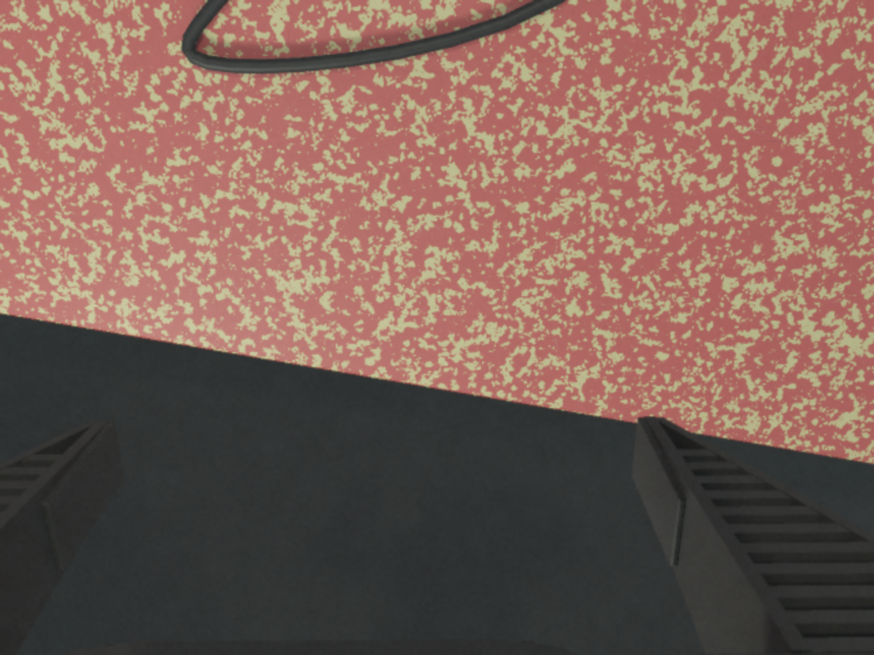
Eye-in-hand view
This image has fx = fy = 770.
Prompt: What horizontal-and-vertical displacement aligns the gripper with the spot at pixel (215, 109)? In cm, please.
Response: 9.1 centimeters to the left and 2.5 centimeters up

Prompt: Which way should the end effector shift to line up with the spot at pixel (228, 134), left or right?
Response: left

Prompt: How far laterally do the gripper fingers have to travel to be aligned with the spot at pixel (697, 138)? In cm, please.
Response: 12.8 centimeters to the right

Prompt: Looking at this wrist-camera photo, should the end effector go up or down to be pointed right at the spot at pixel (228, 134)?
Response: up

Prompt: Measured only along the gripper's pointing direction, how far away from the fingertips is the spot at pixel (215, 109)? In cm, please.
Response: about 25.7 centimeters

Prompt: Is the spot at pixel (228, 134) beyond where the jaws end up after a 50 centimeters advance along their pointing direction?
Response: no

